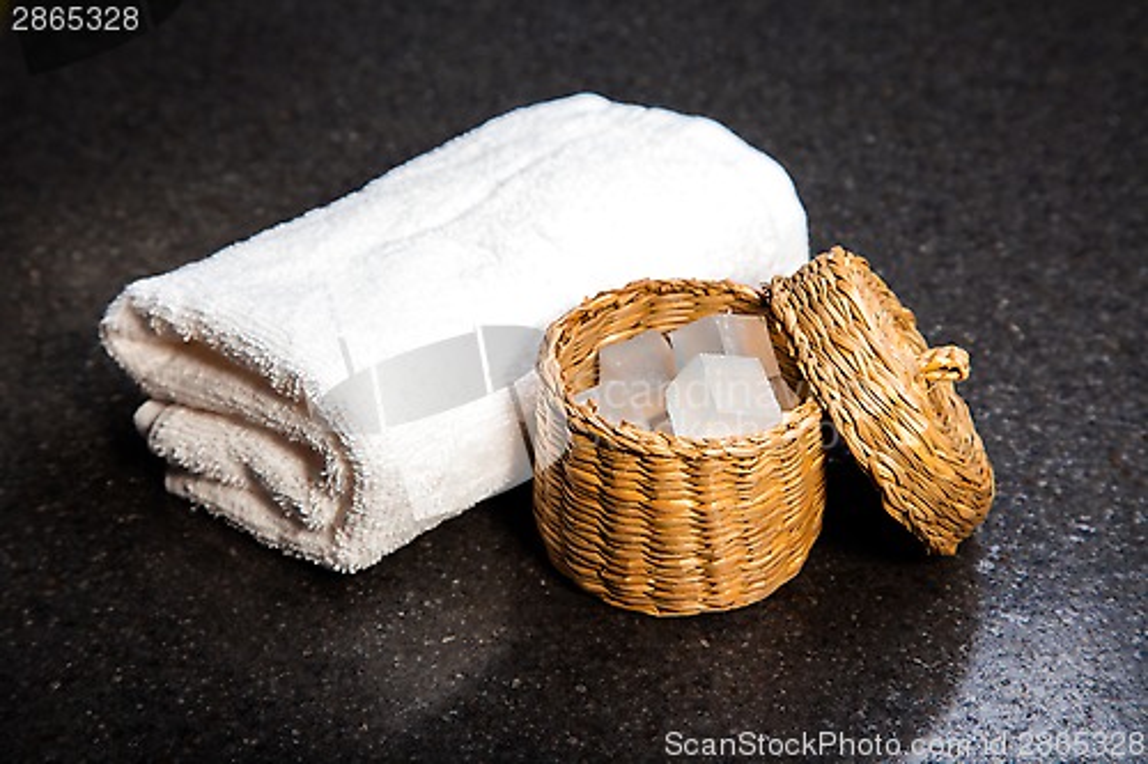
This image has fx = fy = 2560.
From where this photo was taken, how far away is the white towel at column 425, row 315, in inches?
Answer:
Around 36.7 inches.
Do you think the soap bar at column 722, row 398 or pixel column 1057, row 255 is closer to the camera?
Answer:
The soap bar at column 722, row 398.
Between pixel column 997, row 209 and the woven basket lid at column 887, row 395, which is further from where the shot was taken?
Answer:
Pixel column 997, row 209.
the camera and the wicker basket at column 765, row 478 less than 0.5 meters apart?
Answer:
No.
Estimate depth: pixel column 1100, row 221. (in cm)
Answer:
Around 118.3 centimeters.
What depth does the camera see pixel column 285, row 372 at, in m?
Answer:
Around 0.913 meters.
